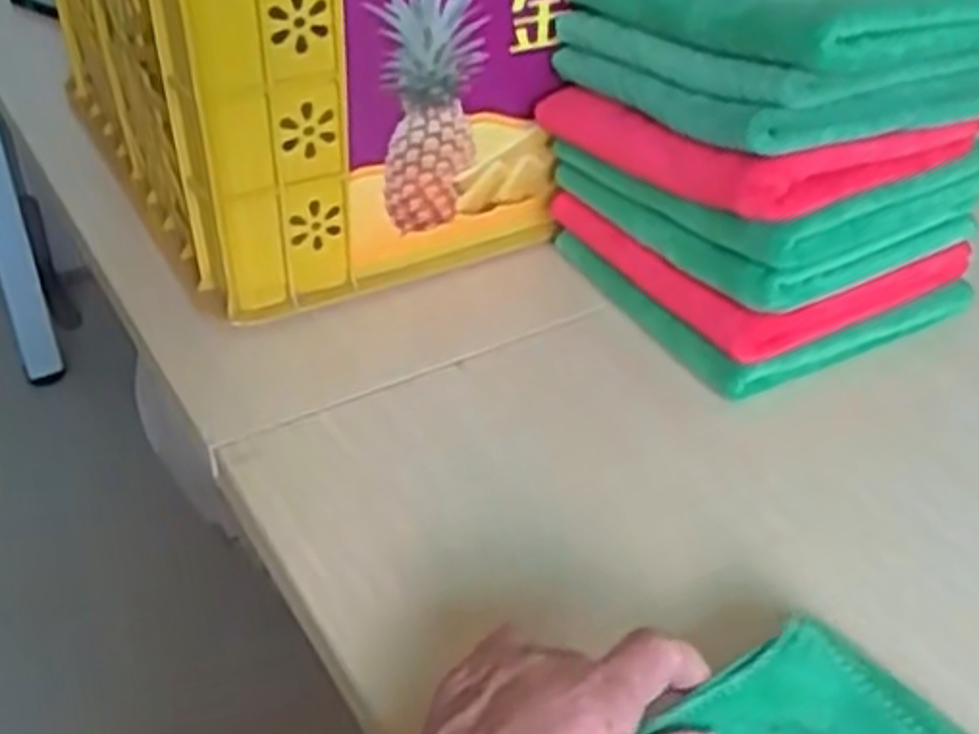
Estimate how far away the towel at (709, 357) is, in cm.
66.3
